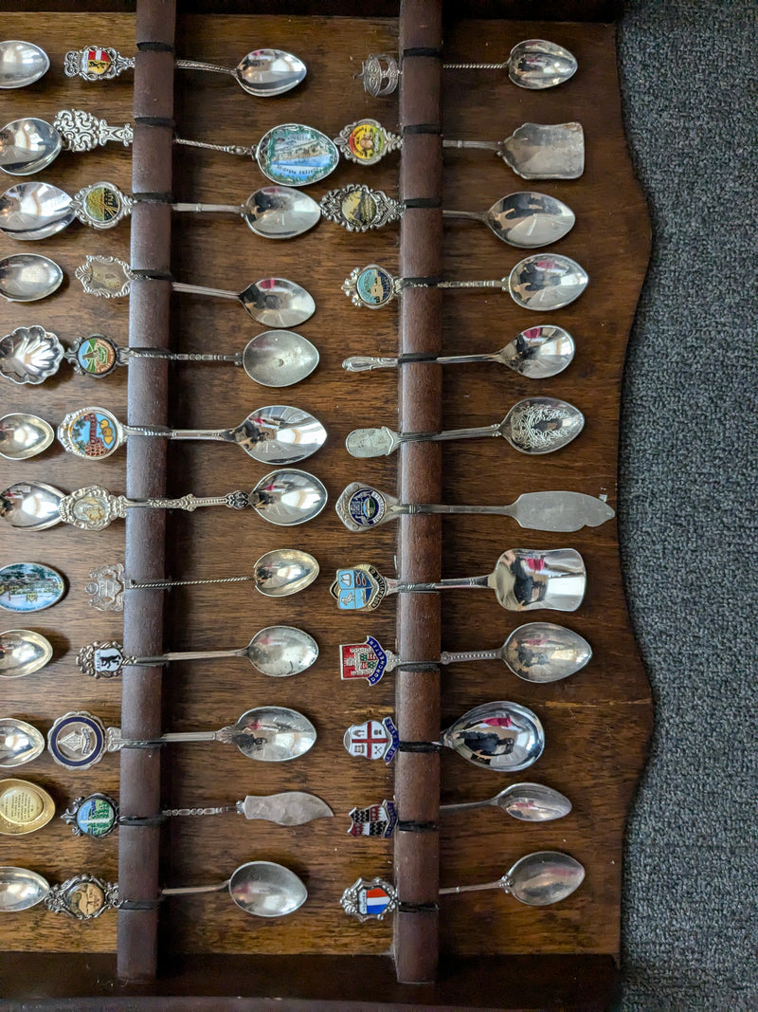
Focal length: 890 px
| the spoon bowl at <497, 737> depth (from camera) | 390mm |
| pixel <741, 547> distance from viewpoint | 404mm |
| estimated 3D distance, the spoon bowl at <497, 737> to pixel <556, 191> | 248mm |
| line length pixel <747, 196> to pixel <4, 634> | 392mm |
| pixel <747, 196> observed depth | 408mm |
